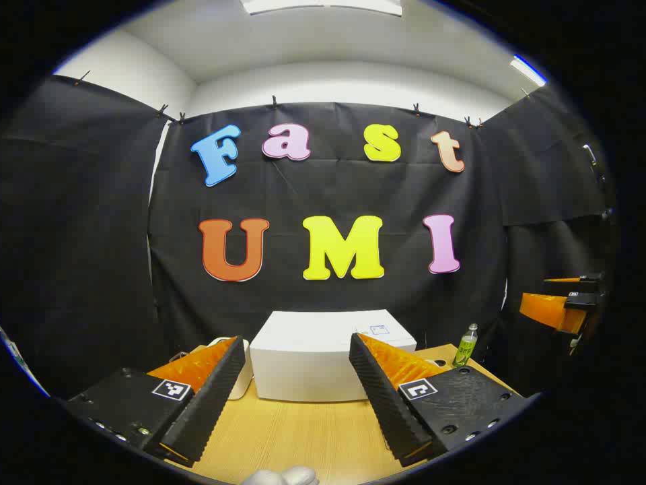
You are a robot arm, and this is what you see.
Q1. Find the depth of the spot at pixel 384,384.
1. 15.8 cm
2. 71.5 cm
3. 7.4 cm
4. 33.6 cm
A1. 3

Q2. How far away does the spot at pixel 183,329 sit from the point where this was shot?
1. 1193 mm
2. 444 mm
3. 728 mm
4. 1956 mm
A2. 3

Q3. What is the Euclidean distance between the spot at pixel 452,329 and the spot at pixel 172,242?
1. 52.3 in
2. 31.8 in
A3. 1

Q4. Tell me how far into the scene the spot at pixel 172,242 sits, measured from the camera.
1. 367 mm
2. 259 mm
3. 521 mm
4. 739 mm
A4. 4

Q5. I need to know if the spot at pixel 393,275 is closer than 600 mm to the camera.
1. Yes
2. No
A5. 2

